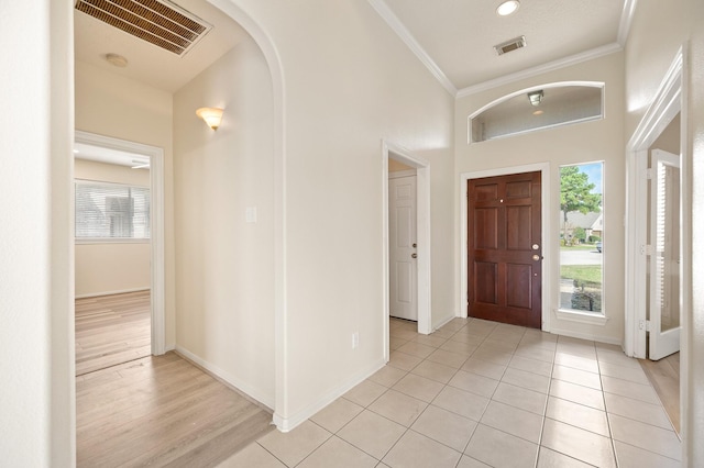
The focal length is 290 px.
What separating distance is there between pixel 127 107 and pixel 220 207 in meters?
1.56

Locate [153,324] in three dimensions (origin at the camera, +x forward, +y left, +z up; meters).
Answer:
(3.16, 2.16, -0.99)

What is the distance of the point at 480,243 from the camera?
429 centimetres

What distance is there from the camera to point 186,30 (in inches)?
89.1

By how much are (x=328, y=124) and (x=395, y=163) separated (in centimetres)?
236

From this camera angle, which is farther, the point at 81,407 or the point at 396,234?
the point at 396,234

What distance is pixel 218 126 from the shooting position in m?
2.64

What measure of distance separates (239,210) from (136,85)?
1969 mm

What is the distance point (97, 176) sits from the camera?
20.2 feet

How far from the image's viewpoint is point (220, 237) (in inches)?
103

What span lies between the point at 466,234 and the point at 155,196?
406 centimetres

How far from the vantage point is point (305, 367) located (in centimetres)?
204

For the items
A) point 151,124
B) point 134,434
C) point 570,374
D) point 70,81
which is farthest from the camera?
point 151,124

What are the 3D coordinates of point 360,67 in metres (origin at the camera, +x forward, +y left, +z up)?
(2.57, -0.07, 1.47)

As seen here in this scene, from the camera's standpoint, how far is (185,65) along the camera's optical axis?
9.05 ft

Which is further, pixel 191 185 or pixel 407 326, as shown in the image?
pixel 407 326

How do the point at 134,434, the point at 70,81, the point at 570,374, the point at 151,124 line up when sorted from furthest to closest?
the point at 151,124 > the point at 570,374 > the point at 134,434 > the point at 70,81

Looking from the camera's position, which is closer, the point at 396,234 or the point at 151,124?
the point at 151,124

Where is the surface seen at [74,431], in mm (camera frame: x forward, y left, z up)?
(1109, 1058, -752)

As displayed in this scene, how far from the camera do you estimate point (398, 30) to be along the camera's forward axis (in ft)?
10.0

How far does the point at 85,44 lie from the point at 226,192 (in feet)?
5.52

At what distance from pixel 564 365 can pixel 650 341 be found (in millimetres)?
879

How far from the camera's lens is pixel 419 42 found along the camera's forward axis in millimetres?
3303
